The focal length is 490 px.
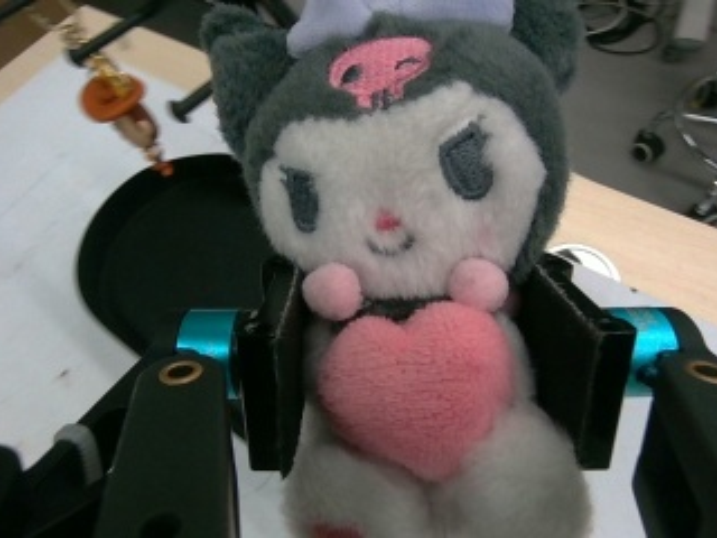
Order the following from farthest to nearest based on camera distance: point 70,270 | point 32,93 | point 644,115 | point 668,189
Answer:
point 644,115, point 668,189, point 32,93, point 70,270

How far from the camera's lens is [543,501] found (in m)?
0.059

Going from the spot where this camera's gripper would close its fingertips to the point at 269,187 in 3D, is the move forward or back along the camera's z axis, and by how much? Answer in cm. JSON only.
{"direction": "back", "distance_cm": 3.9}

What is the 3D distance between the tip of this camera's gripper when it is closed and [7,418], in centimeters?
33.5

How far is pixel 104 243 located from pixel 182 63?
0.767ft

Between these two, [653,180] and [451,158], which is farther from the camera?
[653,180]

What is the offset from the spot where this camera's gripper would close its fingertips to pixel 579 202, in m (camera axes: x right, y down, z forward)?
(0.155, -0.056, 0.248)

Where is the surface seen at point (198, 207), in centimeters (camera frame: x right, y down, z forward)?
(-12.6, -4.8, 38.3)

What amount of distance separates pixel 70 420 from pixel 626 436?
0.338 metres

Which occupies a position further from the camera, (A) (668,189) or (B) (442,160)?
(A) (668,189)

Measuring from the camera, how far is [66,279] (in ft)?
1.220

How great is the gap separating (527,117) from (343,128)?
25 mm

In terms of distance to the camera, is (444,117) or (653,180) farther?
(653,180)

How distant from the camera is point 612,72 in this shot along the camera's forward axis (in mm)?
1239

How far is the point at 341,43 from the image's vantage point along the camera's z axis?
76mm

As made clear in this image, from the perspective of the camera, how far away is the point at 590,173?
1104 millimetres

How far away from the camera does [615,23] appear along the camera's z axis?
1.296 m

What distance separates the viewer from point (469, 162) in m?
0.066

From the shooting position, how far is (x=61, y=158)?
439mm

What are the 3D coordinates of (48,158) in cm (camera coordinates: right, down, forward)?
(-28.3, -10.1, 44.2)

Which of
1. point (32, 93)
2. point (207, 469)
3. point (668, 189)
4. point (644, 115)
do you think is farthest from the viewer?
point (644, 115)

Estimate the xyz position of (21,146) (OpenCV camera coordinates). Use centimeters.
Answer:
(-31.6, -11.5, 45.4)

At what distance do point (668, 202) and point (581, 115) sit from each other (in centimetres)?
30.7

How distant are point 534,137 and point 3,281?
1.431ft

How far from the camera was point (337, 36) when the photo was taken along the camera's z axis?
78 millimetres

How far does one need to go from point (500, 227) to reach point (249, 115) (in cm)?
5.3

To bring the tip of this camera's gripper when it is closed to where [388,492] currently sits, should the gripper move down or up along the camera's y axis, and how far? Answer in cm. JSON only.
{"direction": "down", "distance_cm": 2.1}
